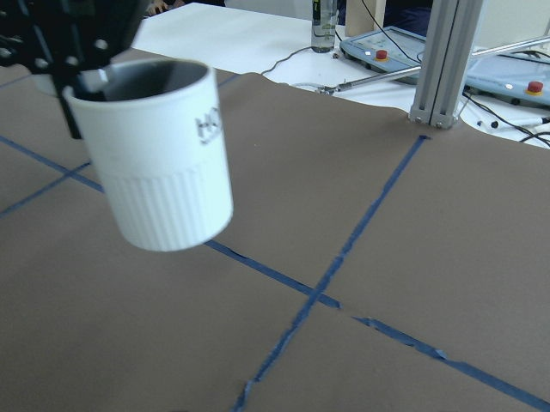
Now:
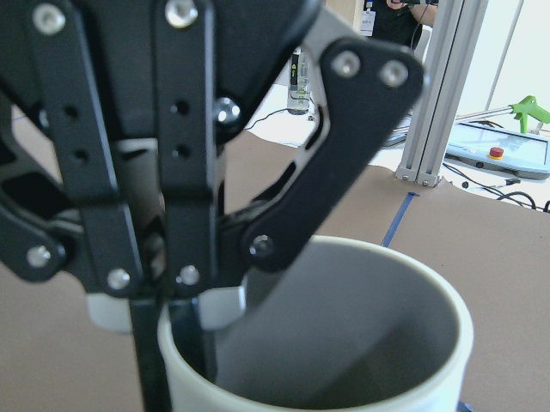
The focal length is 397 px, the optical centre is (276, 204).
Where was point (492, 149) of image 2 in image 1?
[531, 84]
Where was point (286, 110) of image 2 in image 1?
[310, 48]
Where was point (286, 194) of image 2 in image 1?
moved
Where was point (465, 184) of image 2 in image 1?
[494, 124]
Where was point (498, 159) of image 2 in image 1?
[536, 94]
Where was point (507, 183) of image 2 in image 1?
[543, 121]
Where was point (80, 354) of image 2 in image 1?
[82, 292]
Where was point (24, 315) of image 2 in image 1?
[37, 258]
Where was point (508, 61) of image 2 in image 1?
out of view
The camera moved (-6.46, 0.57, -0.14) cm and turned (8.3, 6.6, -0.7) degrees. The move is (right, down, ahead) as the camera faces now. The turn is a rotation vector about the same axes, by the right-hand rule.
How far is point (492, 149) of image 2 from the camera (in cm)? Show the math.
Same point in image 1: (531, 84)
Lens distortion: small
Corrected for the turn = (531, 84) rotated by (-8.3, -6.6, 0.7) degrees = (465, 153)
Disparity in x = 465 - 492 = -27 px
Pixels from centre = 465 - 276 = 189 px
Depth = (focal length · move right - pixels from centre · move ahead) / disparity = (397 · (-6.46) - 189 · (-0.14)) / (-27) = (-2564.62 - (-26.46)) / (-27) = -2538.16 / (-27) = 94.0 cm
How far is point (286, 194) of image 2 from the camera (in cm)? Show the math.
Same point in image 1: it moved, so can't triangulate
Estimated depth ≈ 9.5 cm
